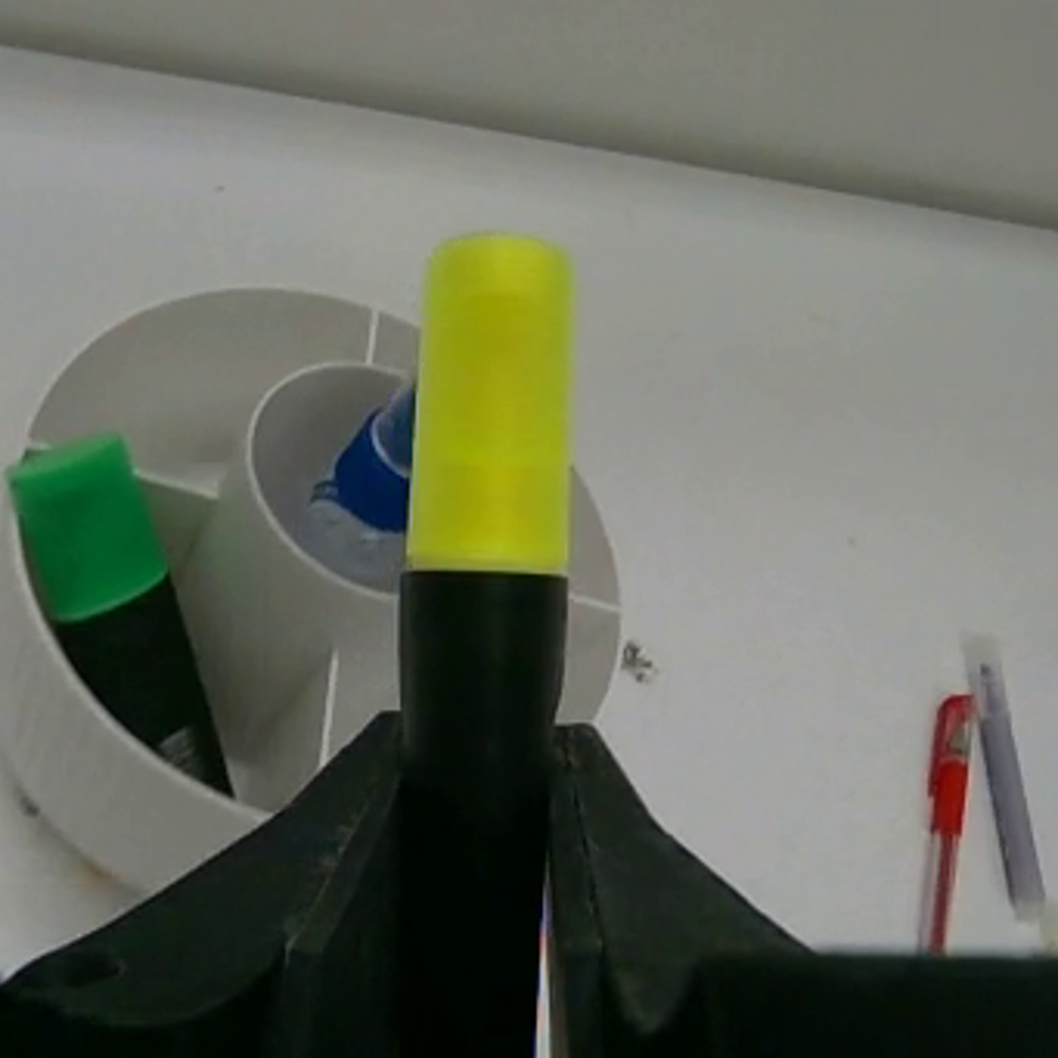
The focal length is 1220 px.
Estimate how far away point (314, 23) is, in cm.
47.2
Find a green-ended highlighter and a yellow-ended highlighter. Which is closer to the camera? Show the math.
Green-ended highlighter: at (79, 494), depth ≈ 25.0 cm
Yellow-ended highlighter: at (491, 439), depth ≈ 11.4 cm
Depths: 11.4 < 25.0
Closer to the camera: yellow-ended highlighter
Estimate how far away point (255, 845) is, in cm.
10.0
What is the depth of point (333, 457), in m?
0.271
